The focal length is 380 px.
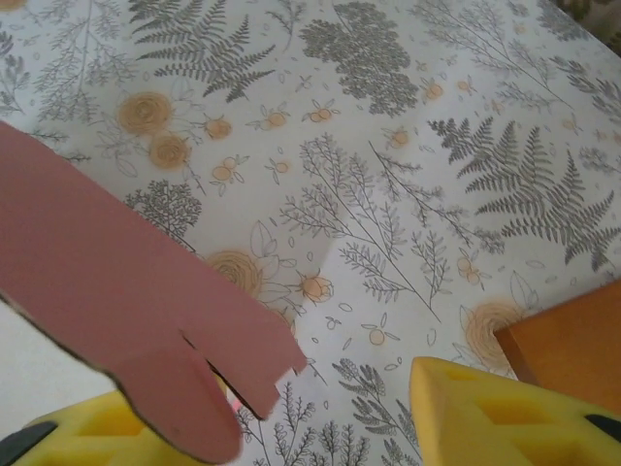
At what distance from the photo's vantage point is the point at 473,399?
69 millimetres

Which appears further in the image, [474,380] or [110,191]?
[110,191]

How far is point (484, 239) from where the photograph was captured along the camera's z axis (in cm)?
26.0

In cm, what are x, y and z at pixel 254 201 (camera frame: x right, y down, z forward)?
(-4.0, -2.1, 26.0)

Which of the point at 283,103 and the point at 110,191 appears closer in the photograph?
the point at 110,191

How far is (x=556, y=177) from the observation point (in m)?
0.283

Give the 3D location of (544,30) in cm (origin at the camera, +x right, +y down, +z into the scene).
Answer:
(21.4, -18.7, 34.6)

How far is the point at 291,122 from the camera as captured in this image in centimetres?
28.8

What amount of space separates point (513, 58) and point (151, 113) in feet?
1.010

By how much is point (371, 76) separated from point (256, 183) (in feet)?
0.448

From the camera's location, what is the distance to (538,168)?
0.936 feet

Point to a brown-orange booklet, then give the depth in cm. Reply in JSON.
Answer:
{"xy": [572, 340], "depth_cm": 21.8}

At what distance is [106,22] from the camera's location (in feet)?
1.042

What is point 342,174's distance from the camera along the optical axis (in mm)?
273

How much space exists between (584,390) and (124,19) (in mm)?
427

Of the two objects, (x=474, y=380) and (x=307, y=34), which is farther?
(x=307, y=34)

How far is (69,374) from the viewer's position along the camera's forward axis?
0.212m

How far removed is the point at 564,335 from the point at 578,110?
0.656 ft
